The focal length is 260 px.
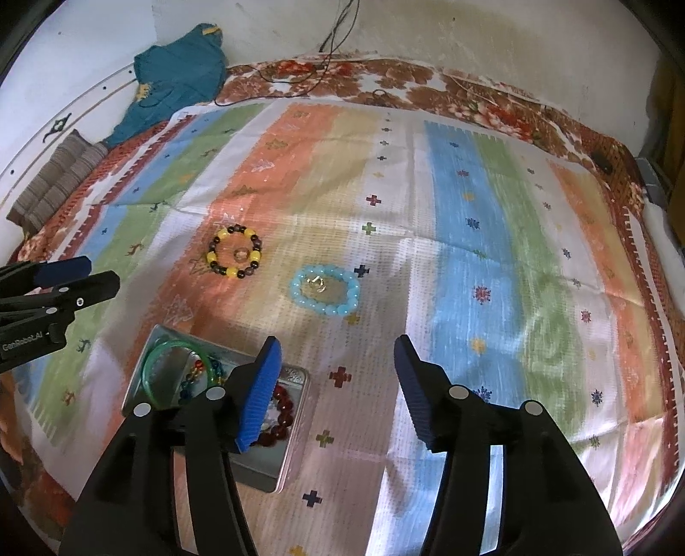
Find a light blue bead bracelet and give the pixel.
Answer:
(324,290)

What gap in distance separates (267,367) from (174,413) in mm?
43

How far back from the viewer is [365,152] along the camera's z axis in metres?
0.41

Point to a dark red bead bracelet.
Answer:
[281, 417]

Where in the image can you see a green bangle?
(156, 368)

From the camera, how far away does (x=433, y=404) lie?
0.07m

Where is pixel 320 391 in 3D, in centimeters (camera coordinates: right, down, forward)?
(-1.9, 9.8, 21.8)

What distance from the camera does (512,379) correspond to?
0.703 feet

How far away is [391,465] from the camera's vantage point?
16.6 cm

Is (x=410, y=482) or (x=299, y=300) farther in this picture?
(x=299, y=300)

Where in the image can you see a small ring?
[241,253]

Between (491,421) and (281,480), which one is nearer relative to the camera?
(491,421)

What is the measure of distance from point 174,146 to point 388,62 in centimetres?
68.0

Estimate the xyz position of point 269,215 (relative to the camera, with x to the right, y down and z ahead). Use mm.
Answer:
(-95, -84, 330)

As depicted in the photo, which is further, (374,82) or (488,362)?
(374,82)

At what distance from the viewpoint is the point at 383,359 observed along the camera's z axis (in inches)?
8.97

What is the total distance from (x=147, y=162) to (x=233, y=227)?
1.266ft

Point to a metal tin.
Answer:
[274,462]

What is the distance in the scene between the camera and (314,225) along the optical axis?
317 millimetres

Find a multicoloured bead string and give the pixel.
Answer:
(195, 377)

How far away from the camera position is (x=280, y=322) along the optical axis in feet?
0.83

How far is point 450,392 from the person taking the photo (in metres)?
0.07

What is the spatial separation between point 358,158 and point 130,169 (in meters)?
0.54
